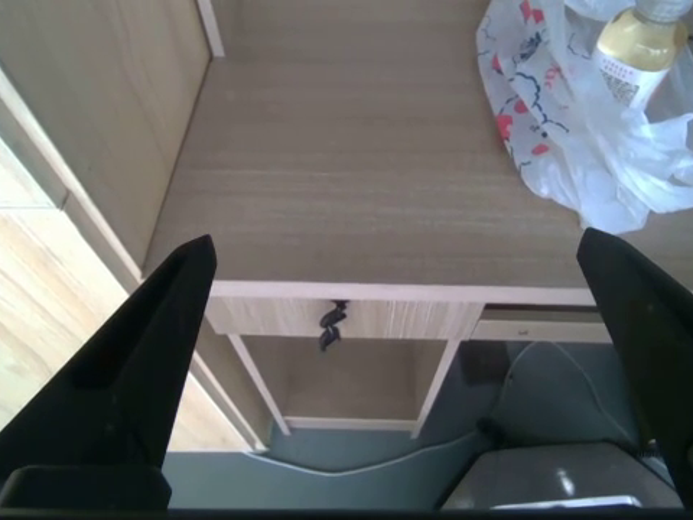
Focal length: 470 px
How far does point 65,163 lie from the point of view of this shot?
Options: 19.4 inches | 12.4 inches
12.4 inches
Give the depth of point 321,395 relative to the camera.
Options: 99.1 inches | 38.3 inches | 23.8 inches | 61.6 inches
38.3 inches
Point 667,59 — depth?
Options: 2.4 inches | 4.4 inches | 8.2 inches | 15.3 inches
15.3 inches
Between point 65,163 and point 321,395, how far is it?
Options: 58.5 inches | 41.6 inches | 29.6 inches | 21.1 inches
29.6 inches
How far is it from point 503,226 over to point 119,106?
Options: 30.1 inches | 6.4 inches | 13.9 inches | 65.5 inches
13.9 inches
